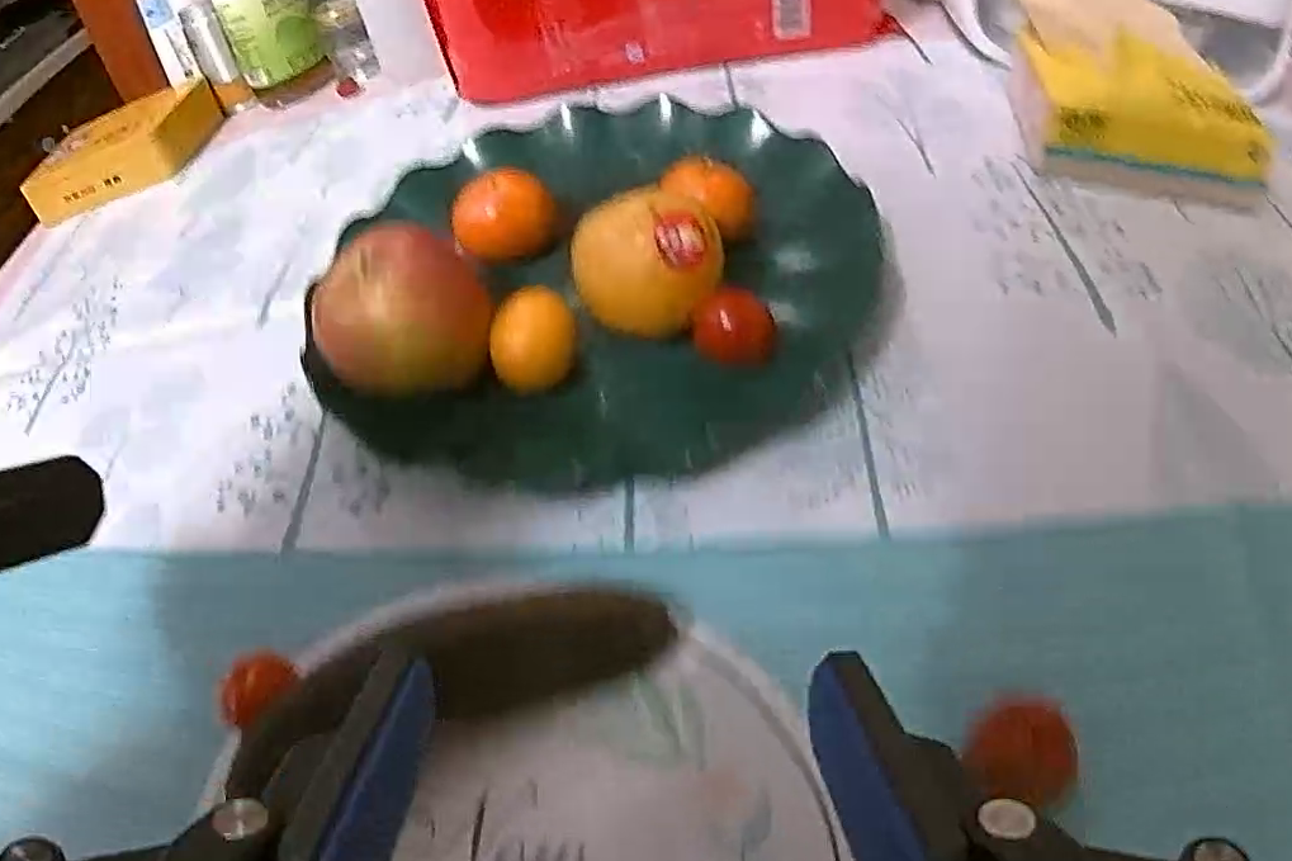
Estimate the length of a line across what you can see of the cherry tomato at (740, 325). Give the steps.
Physical size ≈ 2.9 cm
Opposite edges: (692, 325), (775, 325)
Apparent size = 775 − 692 = 83 px
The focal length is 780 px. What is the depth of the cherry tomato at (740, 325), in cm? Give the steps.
Depth = focal length × physical size ÷ apparent size = 780 × 2.9 ÷ 83 = 27.3 cm
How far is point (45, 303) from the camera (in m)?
0.448
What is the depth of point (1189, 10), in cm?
31.6
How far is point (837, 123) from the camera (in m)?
0.386
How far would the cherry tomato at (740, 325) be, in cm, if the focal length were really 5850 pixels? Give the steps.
Depth = focal length × physical size ÷ apparent size = 5850 × 2.9 ÷ 83 = 204.4 cm
